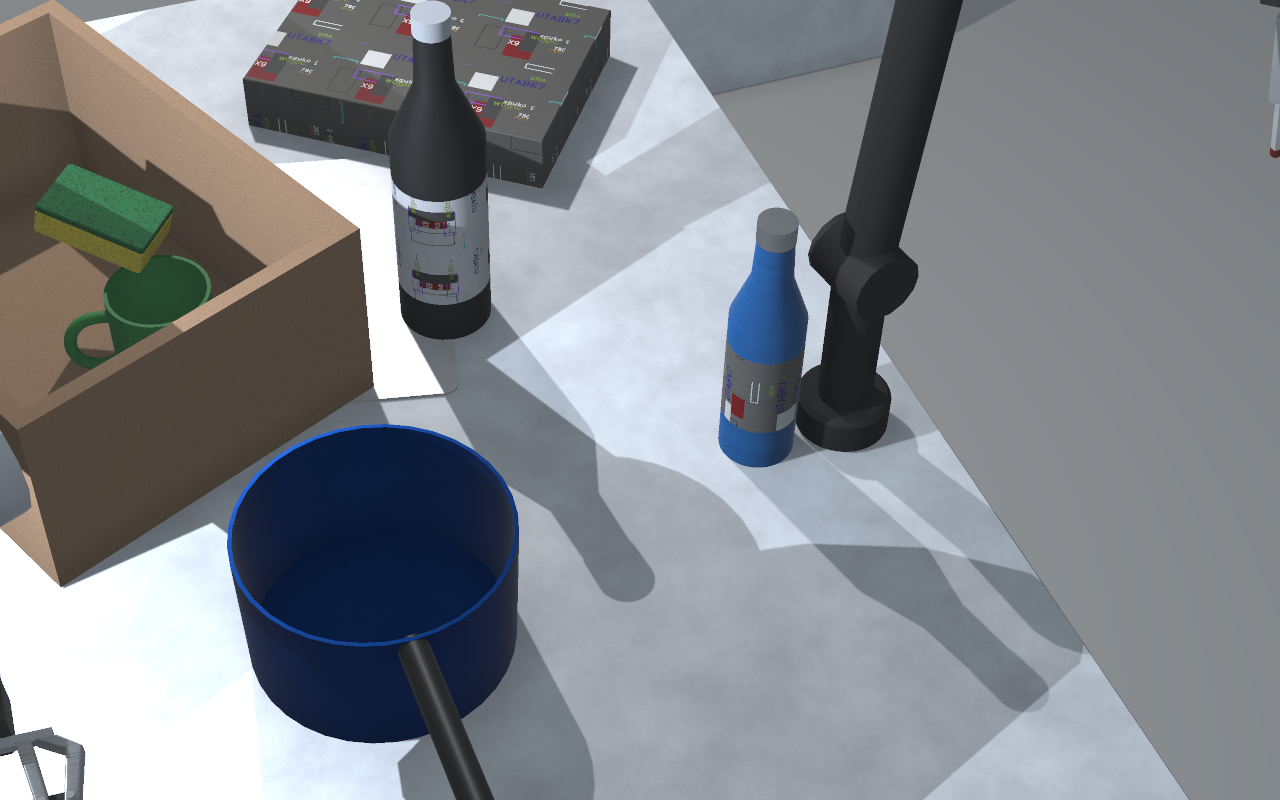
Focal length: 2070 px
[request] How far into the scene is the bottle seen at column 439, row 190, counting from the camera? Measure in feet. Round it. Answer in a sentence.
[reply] From the lens, the bottle seen at column 439, row 190 is about 5 ft away.
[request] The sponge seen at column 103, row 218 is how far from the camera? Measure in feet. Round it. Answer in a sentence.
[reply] The depth at the sponge seen at column 103, row 218 is 5 ft.
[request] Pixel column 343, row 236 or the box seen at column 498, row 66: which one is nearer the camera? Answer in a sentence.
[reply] Comparing pixel column 343, row 236 and the box seen at column 498, row 66, the smaller distance from the camera belongs to pixel column 343, row 236.
